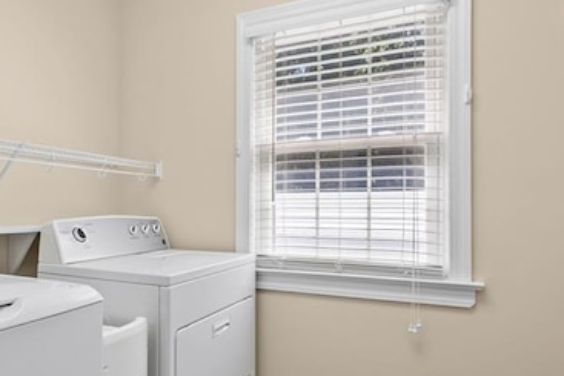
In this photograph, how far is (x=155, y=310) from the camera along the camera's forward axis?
142 centimetres

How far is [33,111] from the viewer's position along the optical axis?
1.93 metres

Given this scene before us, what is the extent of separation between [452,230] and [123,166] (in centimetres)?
172

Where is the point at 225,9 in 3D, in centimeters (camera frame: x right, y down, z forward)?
(-31, -91, 229)

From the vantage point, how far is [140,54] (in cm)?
247

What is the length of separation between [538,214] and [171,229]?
1678 millimetres

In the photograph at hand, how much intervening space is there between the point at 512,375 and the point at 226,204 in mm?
1429

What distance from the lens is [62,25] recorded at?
2120 millimetres

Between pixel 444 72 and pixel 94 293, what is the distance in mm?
1624

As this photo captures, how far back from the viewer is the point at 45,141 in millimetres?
1992

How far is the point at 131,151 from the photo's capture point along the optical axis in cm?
244

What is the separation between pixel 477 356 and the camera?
1.80 m

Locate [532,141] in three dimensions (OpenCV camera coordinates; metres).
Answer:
(0.93, -0.17, 1.78)

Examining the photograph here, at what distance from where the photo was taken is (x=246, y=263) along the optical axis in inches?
78.6

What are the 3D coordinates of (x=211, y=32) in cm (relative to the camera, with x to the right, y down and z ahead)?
(-38, -81, 230)

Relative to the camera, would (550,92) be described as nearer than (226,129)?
Yes

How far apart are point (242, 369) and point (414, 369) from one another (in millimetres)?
747

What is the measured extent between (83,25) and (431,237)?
2.03 m

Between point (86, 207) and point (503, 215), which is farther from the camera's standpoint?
point (86, 207)

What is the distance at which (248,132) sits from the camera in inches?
86.6
